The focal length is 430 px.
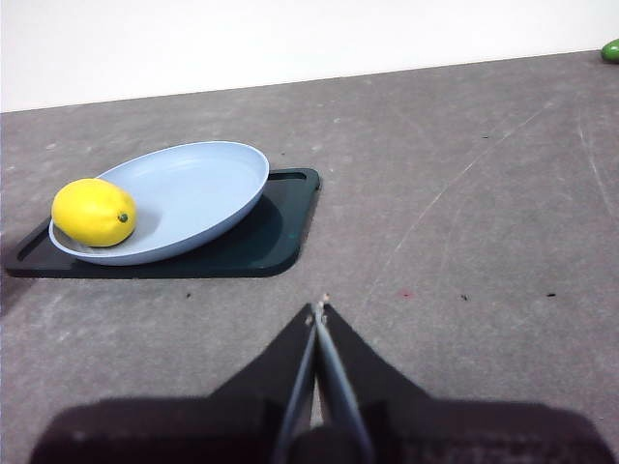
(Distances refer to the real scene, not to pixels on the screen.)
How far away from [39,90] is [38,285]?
0.63 m

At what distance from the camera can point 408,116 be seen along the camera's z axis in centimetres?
55.7

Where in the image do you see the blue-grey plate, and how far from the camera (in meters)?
(194, 188), 0.446 meters

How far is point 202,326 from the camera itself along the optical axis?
0.30m

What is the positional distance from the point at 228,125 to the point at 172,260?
0.32 metres

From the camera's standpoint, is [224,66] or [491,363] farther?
[224,66]

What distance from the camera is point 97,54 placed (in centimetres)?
77.3

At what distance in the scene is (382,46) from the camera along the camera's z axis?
0.71 meters

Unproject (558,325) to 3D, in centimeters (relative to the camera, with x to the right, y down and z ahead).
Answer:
(14.2, 5.6, 25.8)

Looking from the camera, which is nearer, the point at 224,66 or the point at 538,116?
the point at 538,116

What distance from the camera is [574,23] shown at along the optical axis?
0.65 metres

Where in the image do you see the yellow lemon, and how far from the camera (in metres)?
[93,212], 0.352 metres

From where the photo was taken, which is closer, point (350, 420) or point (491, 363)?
point (350, 420)

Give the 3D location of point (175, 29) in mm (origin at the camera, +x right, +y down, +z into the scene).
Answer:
(-236, -337, 732)

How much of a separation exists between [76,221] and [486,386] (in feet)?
1.05

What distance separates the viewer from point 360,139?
518 millimetres

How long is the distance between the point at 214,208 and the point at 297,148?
15.9cm

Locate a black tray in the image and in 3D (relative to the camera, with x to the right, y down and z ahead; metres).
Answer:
[276,237], at (-0.035, 0.006, 0.366)

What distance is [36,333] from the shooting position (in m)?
0.32

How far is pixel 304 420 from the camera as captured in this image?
0.10m
